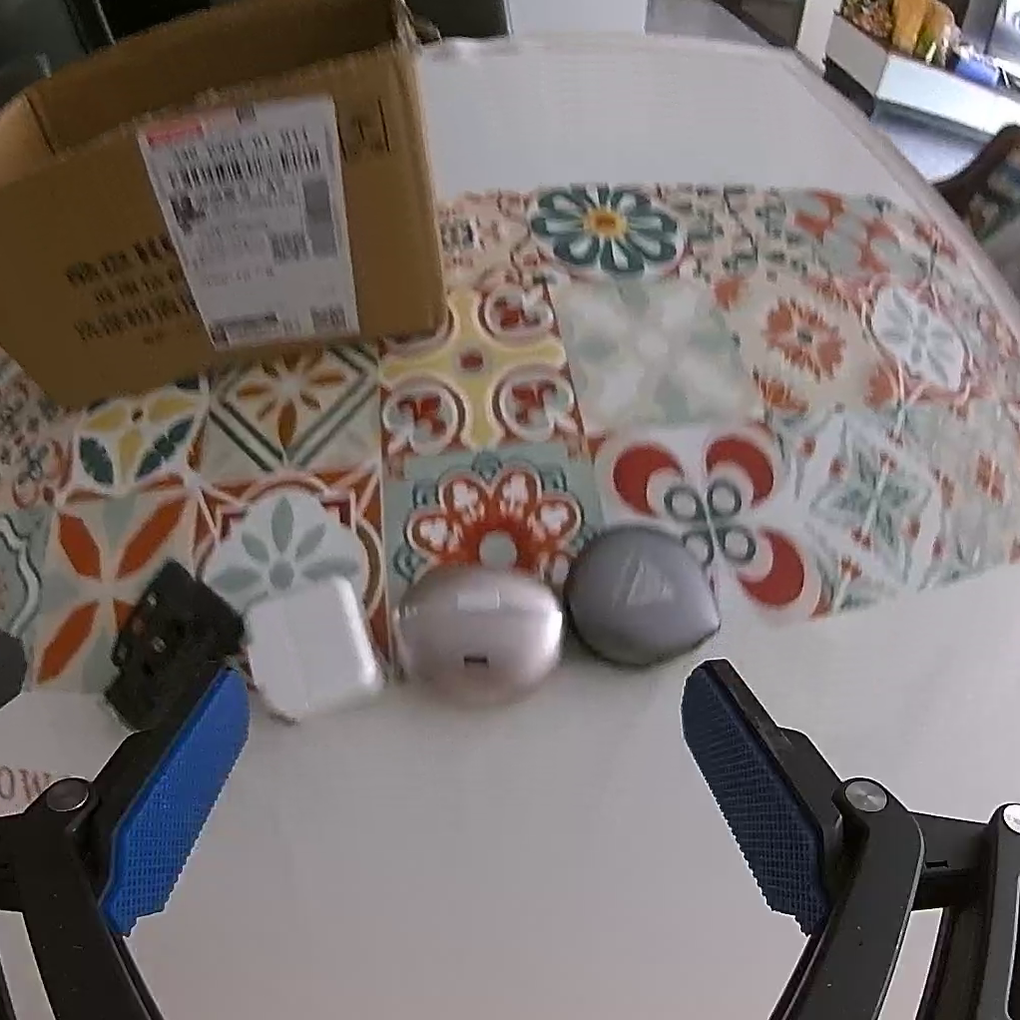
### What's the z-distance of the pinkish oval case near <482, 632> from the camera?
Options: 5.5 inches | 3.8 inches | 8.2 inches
8.2 inches

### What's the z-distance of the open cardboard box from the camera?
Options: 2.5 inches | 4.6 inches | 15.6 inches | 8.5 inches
8.5 inches

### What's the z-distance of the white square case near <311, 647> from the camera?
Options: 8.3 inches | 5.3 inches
8.3 inches

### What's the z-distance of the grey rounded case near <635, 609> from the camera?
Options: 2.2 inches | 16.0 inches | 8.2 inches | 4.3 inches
8.2 inches

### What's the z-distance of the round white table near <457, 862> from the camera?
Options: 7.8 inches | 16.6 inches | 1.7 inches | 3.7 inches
7.8 inches

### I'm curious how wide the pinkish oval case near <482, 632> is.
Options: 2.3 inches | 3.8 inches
2.3 inches

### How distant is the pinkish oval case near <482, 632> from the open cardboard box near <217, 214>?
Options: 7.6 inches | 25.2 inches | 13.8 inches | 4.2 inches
7.6 inches

